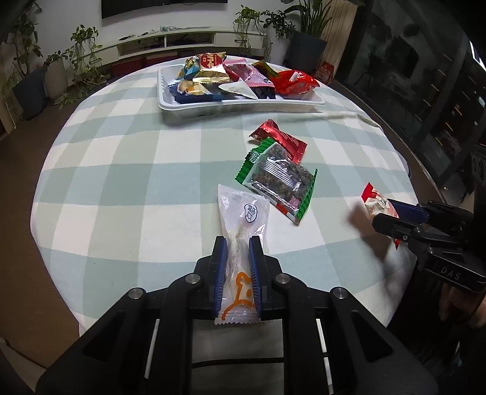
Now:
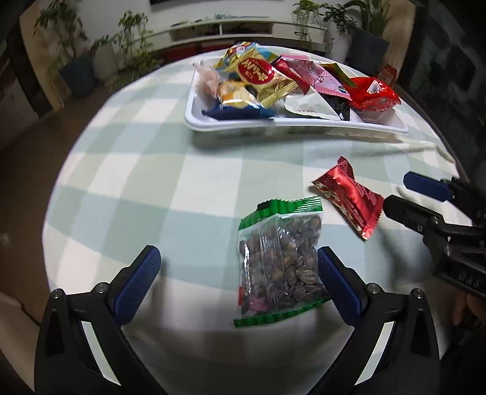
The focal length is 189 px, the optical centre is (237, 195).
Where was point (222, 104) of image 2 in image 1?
[186, 93]
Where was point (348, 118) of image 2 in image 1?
[274, 99]
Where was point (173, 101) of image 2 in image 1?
[140, 100]
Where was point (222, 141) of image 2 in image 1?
[185, 120]
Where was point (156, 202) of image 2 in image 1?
[143, 160]
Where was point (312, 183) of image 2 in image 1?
[250, 136]
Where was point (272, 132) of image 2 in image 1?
[219, 111]
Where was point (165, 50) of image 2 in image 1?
[113, 65]
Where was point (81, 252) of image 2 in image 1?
[78, 211]
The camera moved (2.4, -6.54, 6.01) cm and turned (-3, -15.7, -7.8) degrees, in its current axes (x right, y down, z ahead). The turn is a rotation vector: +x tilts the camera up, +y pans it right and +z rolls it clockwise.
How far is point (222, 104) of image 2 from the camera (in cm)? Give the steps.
In image 1: (186, 93)
Lens distortion: too large to triangulate
Estimated depth ≈ 14.8 cm
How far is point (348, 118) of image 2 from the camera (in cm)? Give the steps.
In image 1: (274, 99)
Lens distortion: too large to triangulate
Estimated depth ≈ 17.7 cm
